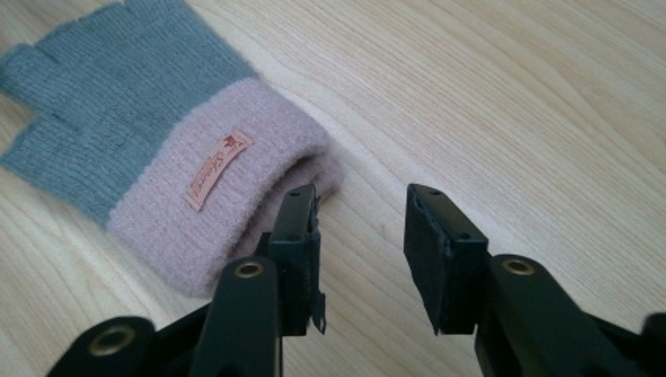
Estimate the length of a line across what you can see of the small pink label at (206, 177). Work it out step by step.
Real size ~ 3.0 cm
Edge pixels: (188, 202), (241, 134)
Size in the image = sqrt((241 - 188)**2 + (202 - 134)**2) = 86 px
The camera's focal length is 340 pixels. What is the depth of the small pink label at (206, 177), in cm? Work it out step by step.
Depth = focal length * real size / size in the image = 340 * 3.0 / 86 = 11.9 cm
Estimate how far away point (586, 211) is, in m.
0.16
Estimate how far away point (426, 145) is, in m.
0.17
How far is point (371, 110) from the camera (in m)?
0.18
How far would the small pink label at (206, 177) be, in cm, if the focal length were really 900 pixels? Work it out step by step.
Depth = focal length * real size / size in the image = 900 * 3.0 / 86 = 31.4 cm
